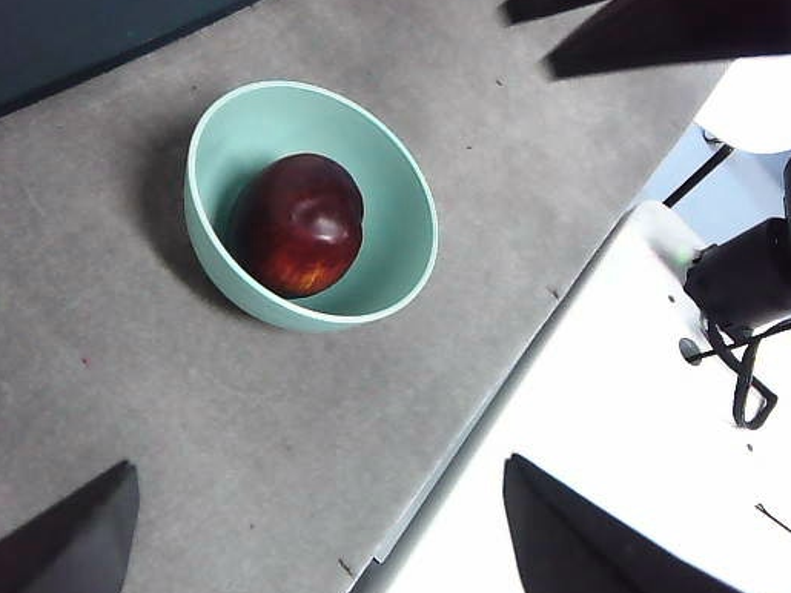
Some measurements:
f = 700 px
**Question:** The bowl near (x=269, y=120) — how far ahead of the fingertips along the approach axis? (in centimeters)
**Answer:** That'd be 24.2cm.

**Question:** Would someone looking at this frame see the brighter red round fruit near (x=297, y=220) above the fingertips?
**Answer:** Yes.

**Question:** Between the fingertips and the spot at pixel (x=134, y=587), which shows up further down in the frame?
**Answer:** In the frame, the spot at pixel (x=134, y=587) appears further down.

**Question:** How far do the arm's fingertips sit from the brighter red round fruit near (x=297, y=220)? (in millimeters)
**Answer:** About 185mm.

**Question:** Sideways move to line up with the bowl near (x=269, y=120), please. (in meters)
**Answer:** 0.027m left.

